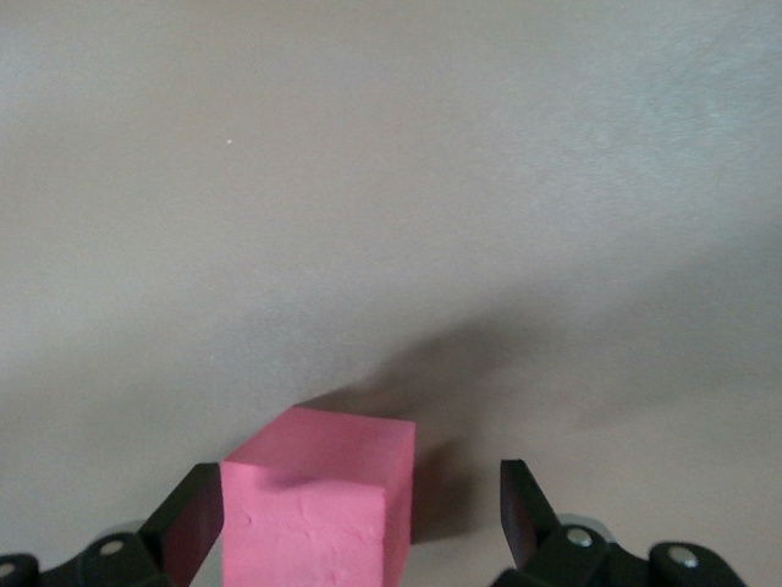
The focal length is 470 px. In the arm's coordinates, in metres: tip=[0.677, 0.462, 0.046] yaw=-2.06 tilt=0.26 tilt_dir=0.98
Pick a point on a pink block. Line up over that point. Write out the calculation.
Pink block: at (319, 486)
Where the gripper would land: (362, 467)
Offset right in the image ≈ -0.010 m
Offset up in the image ≈ -0.002 m
Image right, in the arm's axes = (cos(yaw), sin(yaw)) = (cos(-2.06), sin(-2.06)) = (-0.470, -0.883)
Image up, in the arm's axes = (-sin(yaw), cos(yaw)) = (0.883, -0.470)
Move = offset right · image right + offset up · image up = -0.010 · (-0.470, -0.883) + (-0.002) · (0.883, -0.470) = (0.003, 0.010) m
New position = tip + move = (0.677, 0.462) + (0.003, 0.010) = (0.680, 0.472) m
Length of the move = √(0.003² + 0.010²) = 0.010 m
Lined up to begin with (within 0.02 m)? 0.010 < 0.02, so yes
